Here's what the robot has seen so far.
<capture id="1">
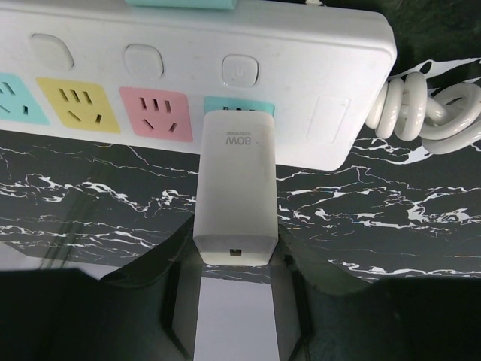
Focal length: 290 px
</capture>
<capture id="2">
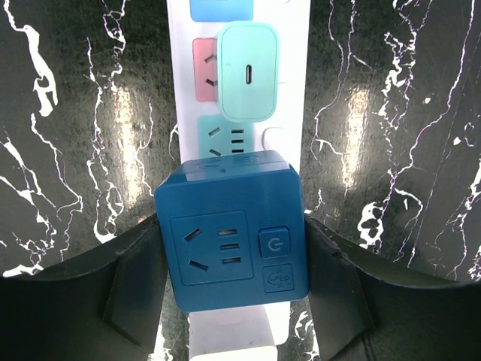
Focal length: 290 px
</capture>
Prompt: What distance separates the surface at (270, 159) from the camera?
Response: Roughly 13.9 centimetres.

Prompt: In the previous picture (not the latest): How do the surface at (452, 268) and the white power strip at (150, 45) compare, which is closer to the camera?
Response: The white power strip at (150, 45).

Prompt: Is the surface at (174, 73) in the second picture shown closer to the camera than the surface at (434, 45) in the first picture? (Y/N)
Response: N.

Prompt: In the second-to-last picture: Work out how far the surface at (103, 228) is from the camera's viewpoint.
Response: Roughly 36.3 centimetres.

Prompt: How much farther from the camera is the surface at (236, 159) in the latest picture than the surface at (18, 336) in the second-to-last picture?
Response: 12.4 centimetres.

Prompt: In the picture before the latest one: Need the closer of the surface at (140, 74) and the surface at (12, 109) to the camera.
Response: The surface at (140, 74).

